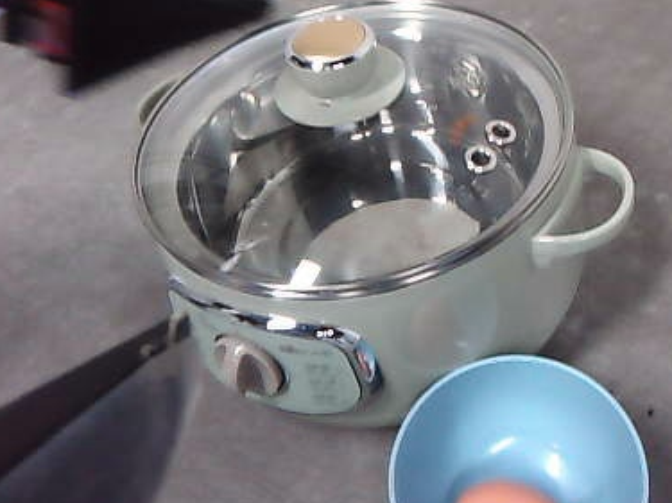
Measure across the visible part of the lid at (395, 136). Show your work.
Actual size ≈ 23.2 cm
Edges: (144, 212), (564, 85)
Size in the image = sqrt((564 - 144)^2 + (212 - 85)^2) = 439 px
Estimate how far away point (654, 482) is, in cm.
42.6
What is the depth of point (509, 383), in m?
0.42
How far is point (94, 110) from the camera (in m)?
0.71
